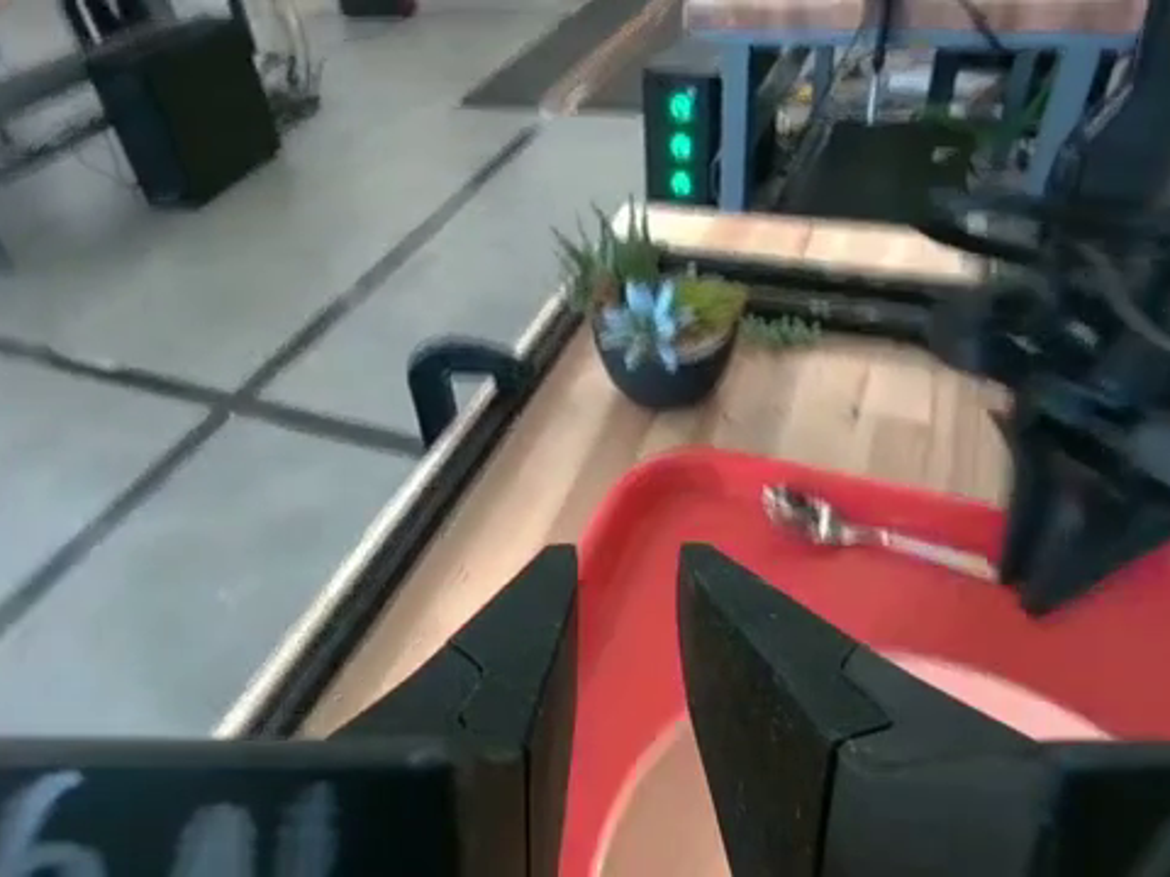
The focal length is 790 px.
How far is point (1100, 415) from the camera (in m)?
0.28
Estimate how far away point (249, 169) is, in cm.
341.0
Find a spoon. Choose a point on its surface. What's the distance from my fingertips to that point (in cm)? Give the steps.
Where the fingertips would meet: at (636, 584), depth ~ 11.0 cm
Spoon: at (793, 507), depth ~ 47.6 cm
Ahead = object depth - fingertip depth = 47.6 - 11.0 = 36.6 cm
Right of the fingertips ~ 12.8 cm
Down from the fingertips ~ 1.8 cm
Straight-line distance = sqrt(ahead**2 + right**2 + down**2) = sqrt(36.6**2 + 12.8**2 + 1.8**2) = 38.8 cm
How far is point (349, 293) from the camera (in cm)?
257.3
